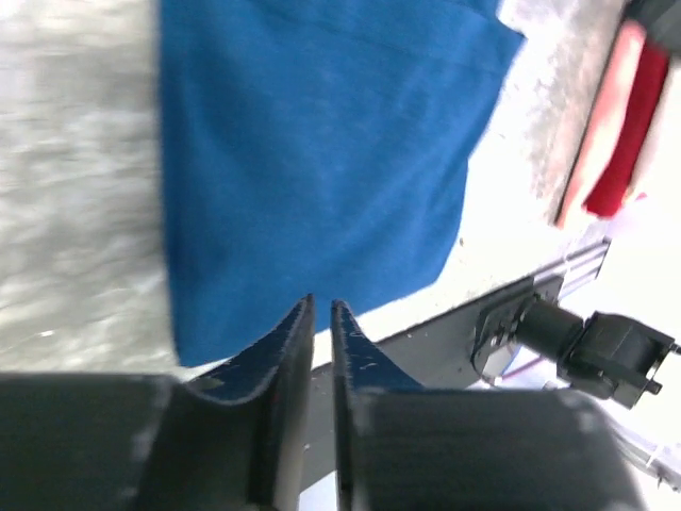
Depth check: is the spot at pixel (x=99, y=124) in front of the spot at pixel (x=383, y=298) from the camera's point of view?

Yes

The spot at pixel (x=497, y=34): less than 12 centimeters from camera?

No

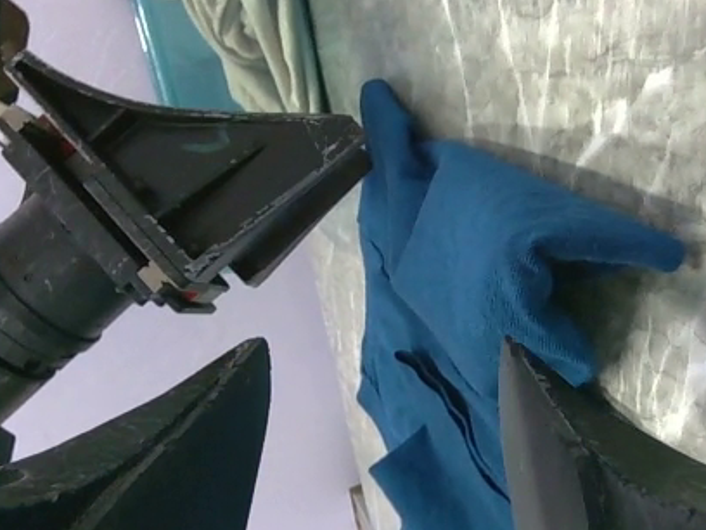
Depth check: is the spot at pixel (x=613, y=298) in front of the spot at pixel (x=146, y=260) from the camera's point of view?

Yes

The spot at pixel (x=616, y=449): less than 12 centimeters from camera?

Yes

